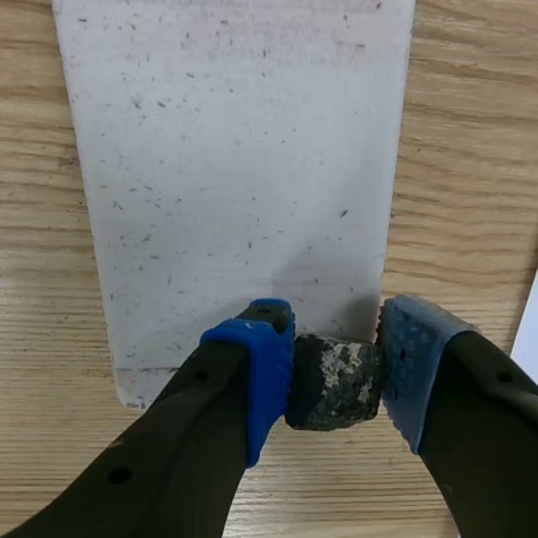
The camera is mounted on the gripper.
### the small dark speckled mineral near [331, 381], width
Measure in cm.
2

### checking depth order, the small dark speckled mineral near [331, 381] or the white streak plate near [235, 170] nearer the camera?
white streak plate

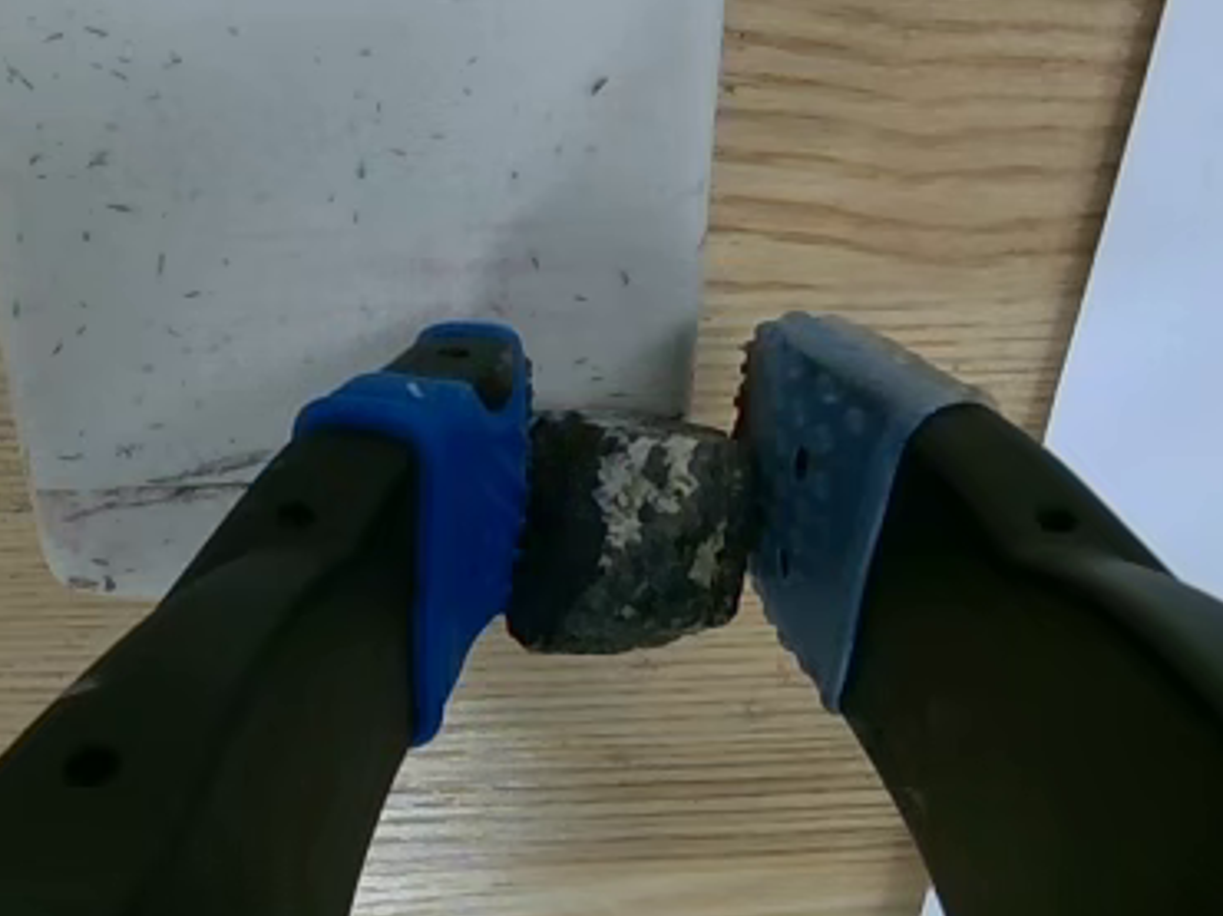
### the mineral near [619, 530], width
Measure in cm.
2

